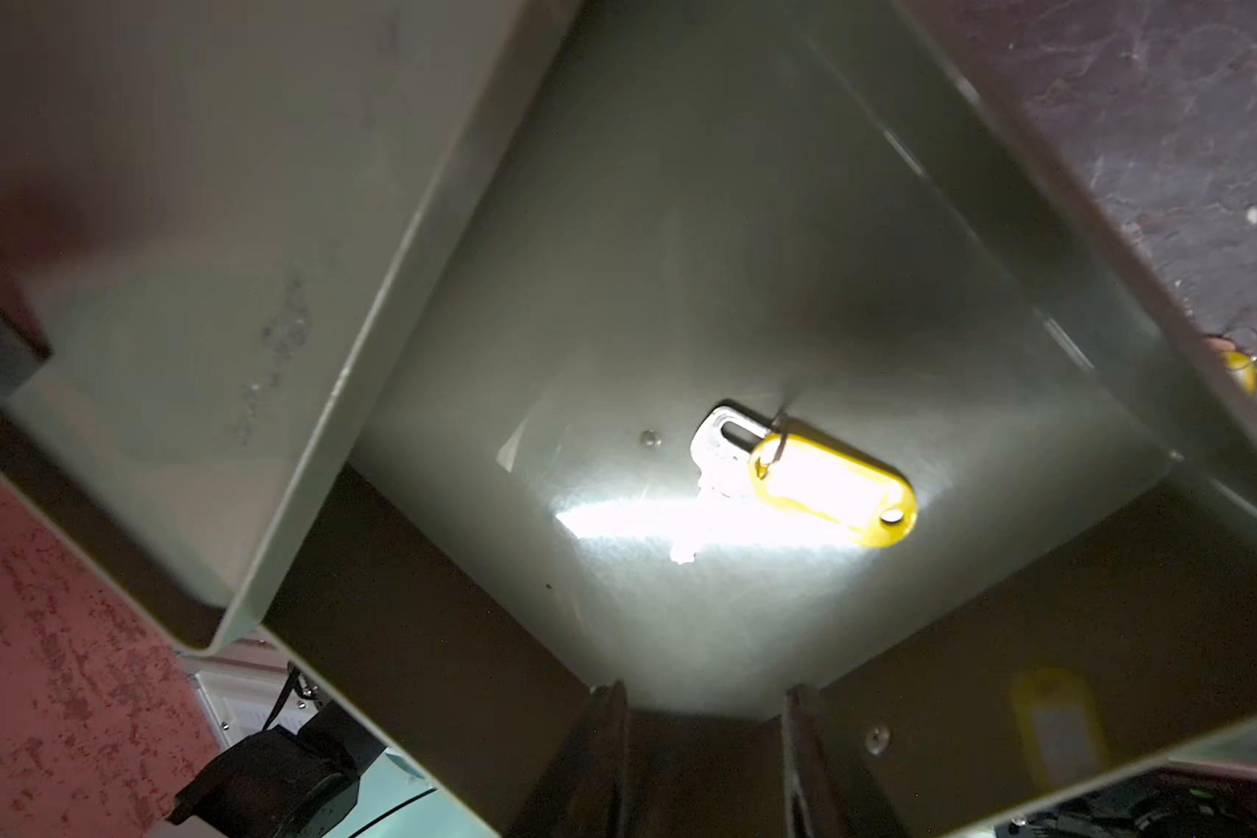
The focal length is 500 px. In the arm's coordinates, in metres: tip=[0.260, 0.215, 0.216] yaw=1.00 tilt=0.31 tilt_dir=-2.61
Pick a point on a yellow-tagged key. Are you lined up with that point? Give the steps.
Yellow-tagged key: pixel (806, 476)
Spot straight below the gripper: (759, 539)
Gap right in the image ≈ 0.013 m
Gap up in the image ≈ 0.023 m
Image right, in the arm's axes = (cos(yaw), sin(yaw)) = (cos(1.00), sin(1.00)) = (0.540, 0.841)
Image up, in the arm's axes = (-sin(yaw), cos(yaw)) = (-0.841, 0.540)
Move = gap right · image right + gap up · image up = 0.013 · (0.540, 0.841) + 0.023 · (-0.841, 0.540) = (-0.012, 0.023) m
New position = tip + move = (0.260, 0.215) + (-0.012, 0.023) = (0.248, 0.238) m
Length of the move = √((-0.012)² + 0.023²) = 0.026 m
Lined up (within 0.02 m)? 0.026 ≥ 0.02, so no
